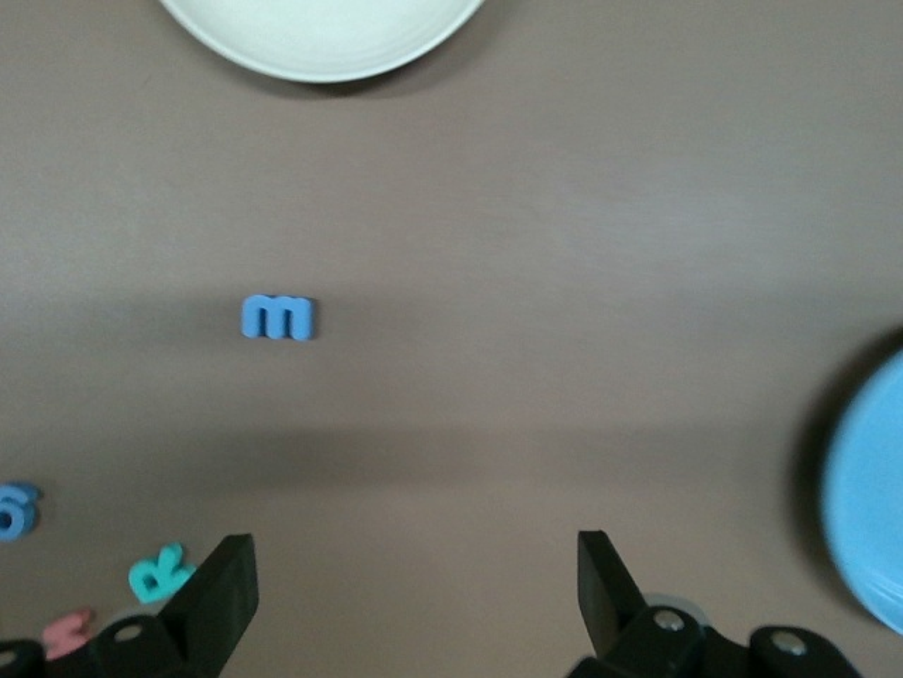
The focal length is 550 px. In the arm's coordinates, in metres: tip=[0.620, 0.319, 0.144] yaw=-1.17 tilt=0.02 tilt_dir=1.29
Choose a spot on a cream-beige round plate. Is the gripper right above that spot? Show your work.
Cream-beige round plate: at (308, 41)
Going straight down, the gripper lands at: (438, 418)
Error right in the image ≈ -0.065 m
Error up in the image ≈ 0.206 m
Image right, in the arm's axes = (cos(yaw), sin(yaw)) = (cos(-1.17), sin(-1.17)) = (0.390, -0.921)
Image up, in the arm's axes = (-sin(yaw), cos(yaw)) = (0.921, 0.390)
Move = error right * image right + error up * image up = -0.065 * (0.390, -0.921) + 0.206 * (0.921, 0.390) = (0.164, 0.140) m
New position = tip + move = (0.620, 0.319) + (0.164, 0.140) = (0.784, 0.459) m
Length of the move = sqrt(0.164^2 + 0.140^2) = 0.216 m
Lined up (within 0.02 m)? 0.216 >= 0.02, so no
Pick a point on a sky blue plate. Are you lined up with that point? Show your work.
Sky blue plate: at (864, 465)
Going straight down, the gripper lands at: (438, 418)
Error right in the image ≈ 0.245 m
Error up in the image ≈ -0.029 m
Image right, in the arm's axes = (cos(yaw), sin(yaw)) = (cos(-1.17), sin(-1.17)) = (0.390, -0.921)
Image up, in the arm's axes = (-sin(yaw), cos(yaw)) = (0.921, 0.390)
Move = error right * image right + error up * image up = 0.245 * (0.390, -0.921) + (-0.029) * (0.921, 0.390) = (0.069, -0.237) m
New position = tip + move = (0.620, 0.319) + (0.069, -0.237) = (0.689, 0.082) m
Length of the move = sqrt(0.069^2 + (-0.237)^2) = 0.247 m
Lined up (within 0.02 m)? 0.247 >= 0.02, so no
